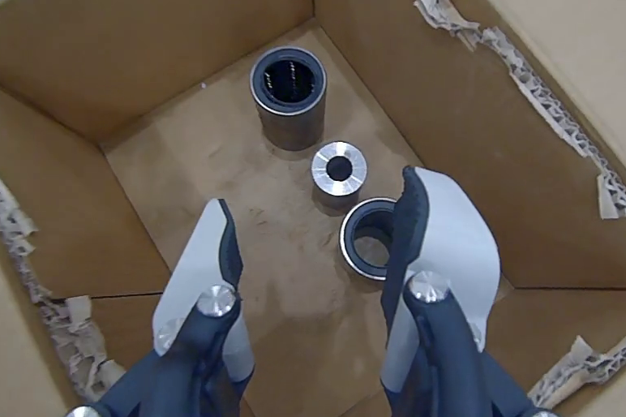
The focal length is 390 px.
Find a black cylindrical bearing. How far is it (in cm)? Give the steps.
Location: (289, 79)
Opposite edges: (254, 98), (324, 98)
Apparent size = 324 - 254 = 70 px
Real size ≈ 4.6 cm
Distance from the camera = focal length * real size / apparent size = 390 * 4.6 / 70 = 25.6 cm
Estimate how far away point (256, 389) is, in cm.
27.9
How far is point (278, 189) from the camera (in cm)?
31.1
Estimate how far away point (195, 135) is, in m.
0.318
